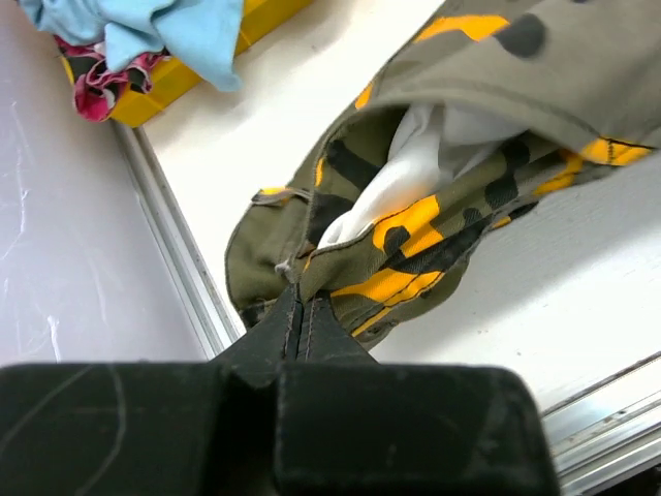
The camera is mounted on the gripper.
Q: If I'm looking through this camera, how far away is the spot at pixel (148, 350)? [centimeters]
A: 36.4
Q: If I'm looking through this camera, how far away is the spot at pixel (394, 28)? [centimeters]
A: 41.1
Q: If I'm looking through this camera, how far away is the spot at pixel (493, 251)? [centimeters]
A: 35.1
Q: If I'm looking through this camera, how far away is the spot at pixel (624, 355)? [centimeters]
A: 31.2
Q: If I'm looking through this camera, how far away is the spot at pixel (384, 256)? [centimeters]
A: 13.8
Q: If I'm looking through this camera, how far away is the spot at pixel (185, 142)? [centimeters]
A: 46.2
